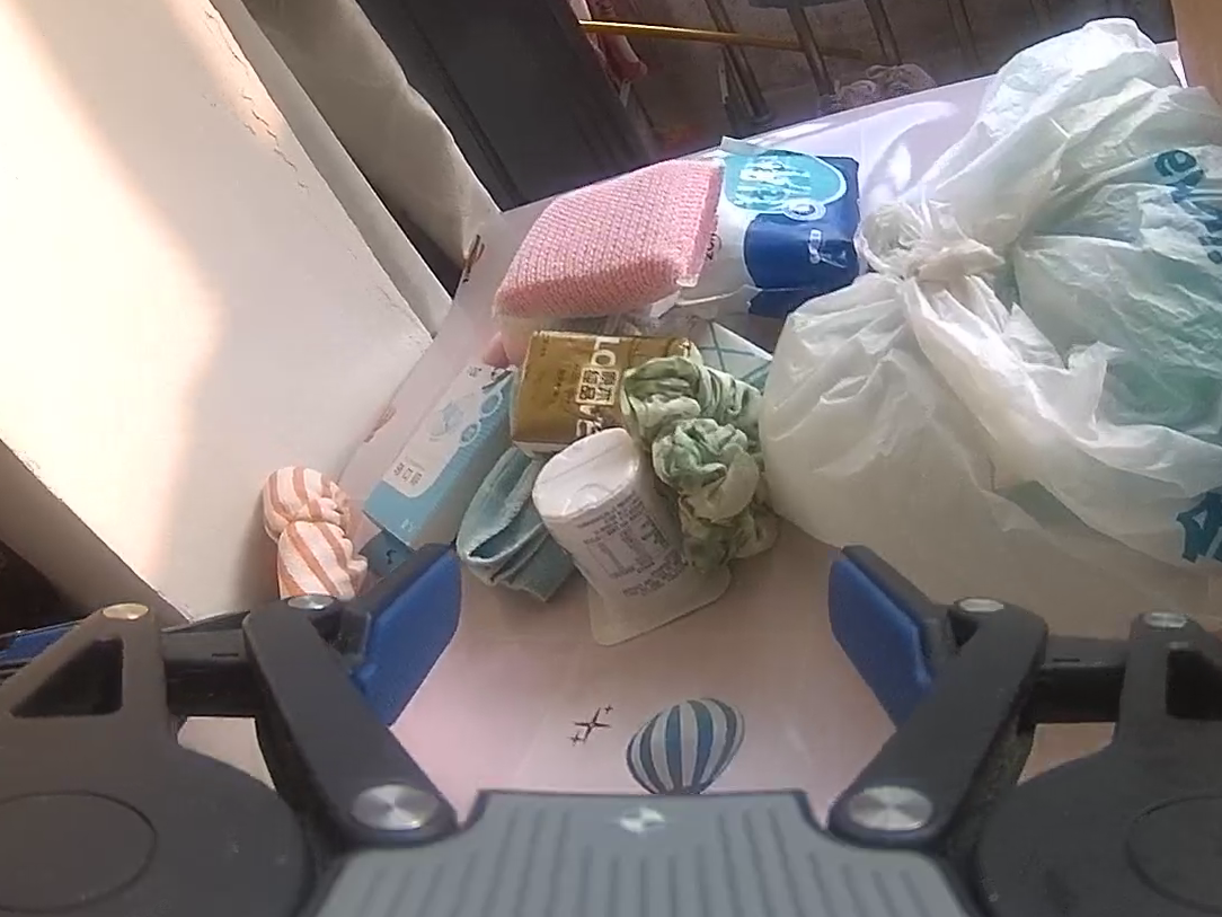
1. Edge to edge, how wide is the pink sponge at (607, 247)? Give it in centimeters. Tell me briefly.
The pink sponge at (607, 247) is roughly 10.8 cm across.
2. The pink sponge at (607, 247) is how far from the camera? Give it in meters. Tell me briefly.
The pink sponge at (607, 247) has a depth from the camera of 0.385 m.
